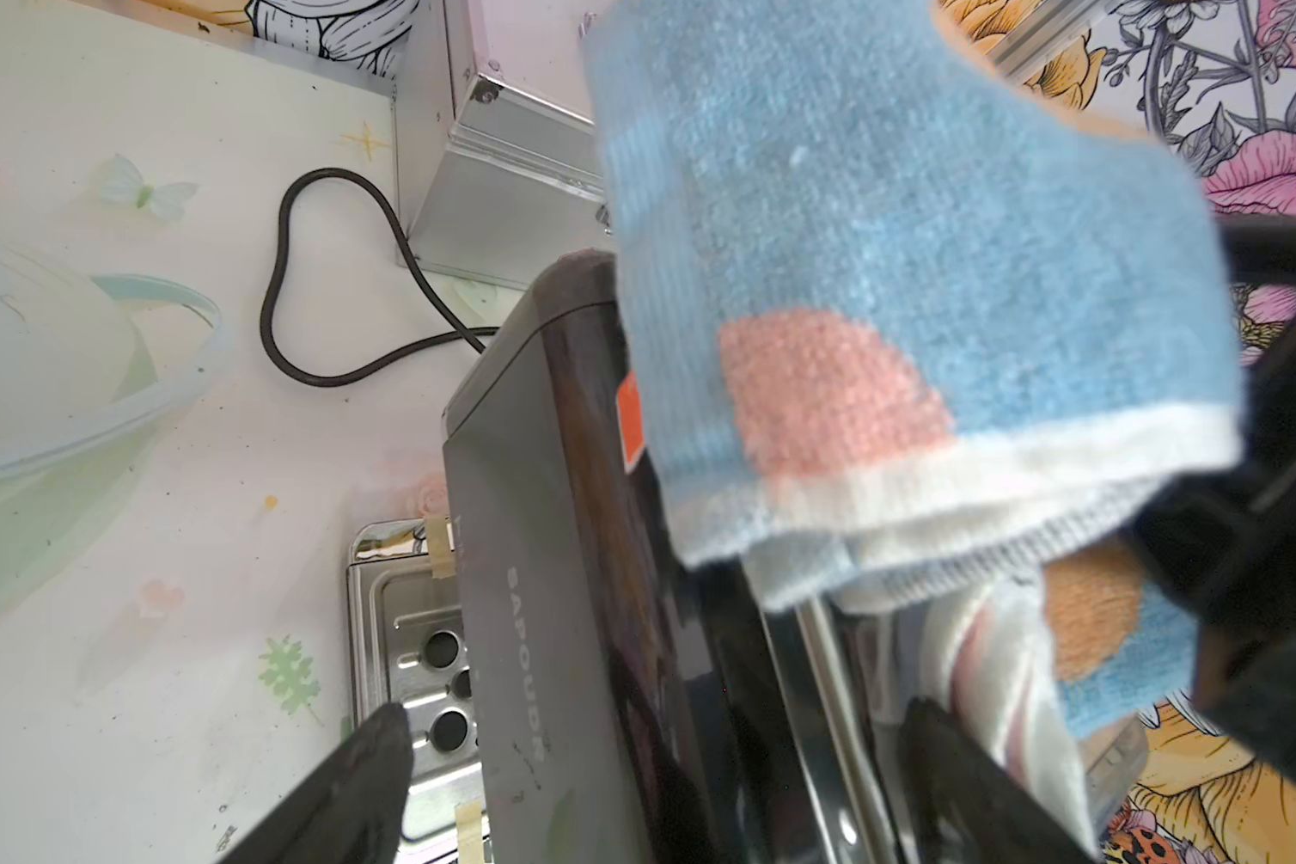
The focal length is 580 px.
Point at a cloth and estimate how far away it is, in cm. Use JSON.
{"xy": [928, 392], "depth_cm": 7.5}
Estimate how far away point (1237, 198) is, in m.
0.54
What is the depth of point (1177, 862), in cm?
57.6
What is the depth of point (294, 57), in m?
0.44
